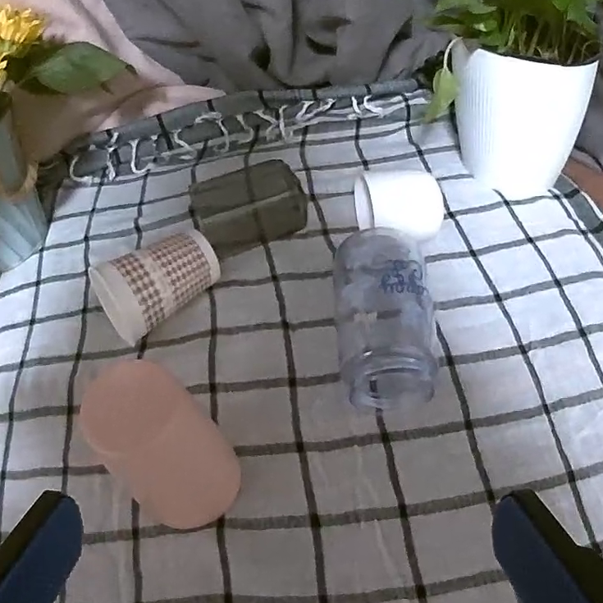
**Question:** Does the pink cup at pixel column 156, row 442 fit in 0.026 m of space side to side? Yes or no?
**Answer:** no

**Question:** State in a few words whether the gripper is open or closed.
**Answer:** Open, jaws wide apart

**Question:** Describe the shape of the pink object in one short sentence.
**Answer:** It is a rounded cylinder lying on its side.

**Question:** Say which is nearer to the lens: the white potted plant at pixel column 525, row 114 or the pink cup at pixel column 156, row 442. Answer in a sentence.
**Answer:** The pink cup sits closer.

**Question:** I want to know how far the dark tinted cup at pixel column 250, row 212 is from the pink cup at pixel column 156, row 442. A rough figure will do. Answer in a sentence.
**Answer:** I'd say 0.25 m.

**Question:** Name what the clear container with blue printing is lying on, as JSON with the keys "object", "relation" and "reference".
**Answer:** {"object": "clear container with blue printing", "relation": "on", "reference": "checked cloth"}

